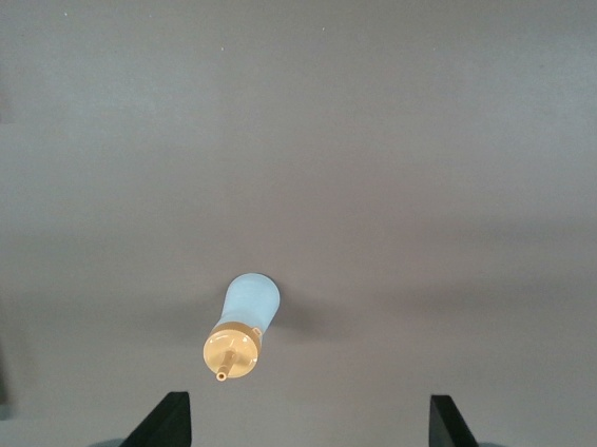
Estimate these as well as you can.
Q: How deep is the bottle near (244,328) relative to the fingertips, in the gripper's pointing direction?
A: Roughly 232 mm ahead of the tips.
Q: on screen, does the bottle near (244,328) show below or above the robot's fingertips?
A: The bottle near (244,328) appears above the robot's fingertips in the shot.
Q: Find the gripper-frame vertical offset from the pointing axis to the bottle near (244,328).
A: It's 39 mm down in the gripper's frame.
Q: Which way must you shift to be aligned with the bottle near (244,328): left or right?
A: Left.
